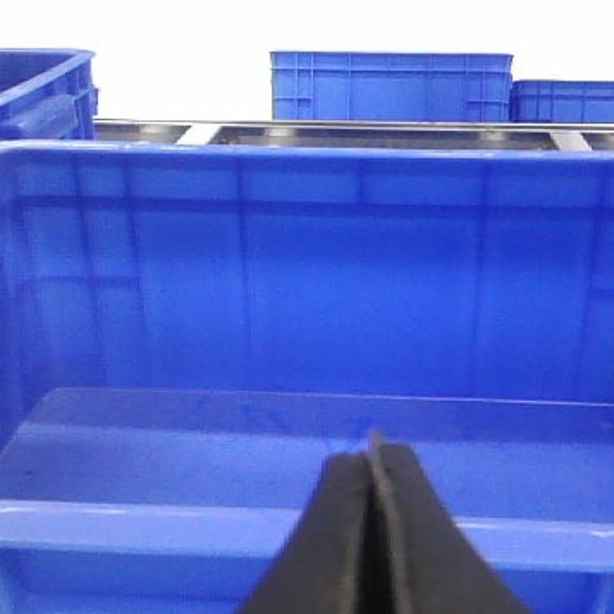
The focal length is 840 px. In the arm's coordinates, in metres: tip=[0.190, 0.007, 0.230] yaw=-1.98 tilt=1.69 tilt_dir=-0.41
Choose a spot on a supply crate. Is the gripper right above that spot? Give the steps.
Supply crate: pixel (93, 356)
Spot straight below the gripper: below the image
Error right in the image ≈ -0.173 m
Error up in the image ≈ 0.395 m
Image right, in the arm's axes = (cos(yaw), sin(yaw)) = (cos(-1.98), sin(-1.98)) = (-0.398, -0.917)
Image up, in the arm's axes = (-sin(yaw), cos(yaw)) = (0.917, -0.398)
Move = error right · image right + error up · image up = -0.173 · (-0.398, -0.917) + 0.395 · (0.917, -0.398) = (0.431, 0.001) m
Goal = tip + move = (0.190, 0.007) + (0.431, 0.001) = (0.621, 0.008) m
Length of the move = √(0.431² + 0.001²) = 0.431 m
Lined up (within 0.02 m)? 0.431 ≥ 0.02, so no
